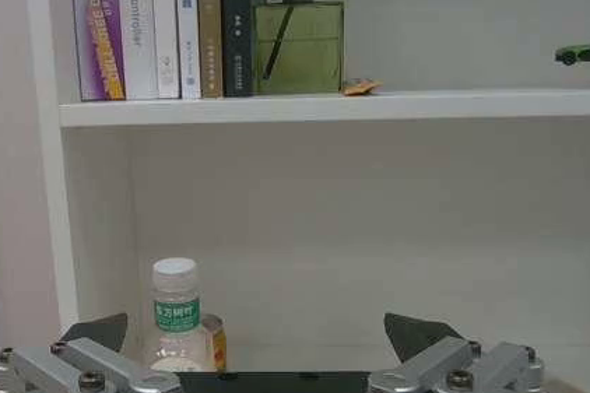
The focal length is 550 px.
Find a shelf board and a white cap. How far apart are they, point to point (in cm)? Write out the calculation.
Shelf board: at (455, 102), depth ≈ 44.3 cm
White cap: at (175, 274), depth ≈ 47.8 cm
Difference across the image ≈ 27.1 cm
Depth difference = 47.8 − 44.3 = 3.5 cm
Straight-line distance = √(difference across the image² + depth difference²) = √(27.1² + 3.5²) = 27.3 cm
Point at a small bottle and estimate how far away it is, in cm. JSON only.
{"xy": [308, 65], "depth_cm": 55.3}
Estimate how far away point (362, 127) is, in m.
0.690
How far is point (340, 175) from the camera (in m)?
0.705
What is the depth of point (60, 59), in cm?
47.2
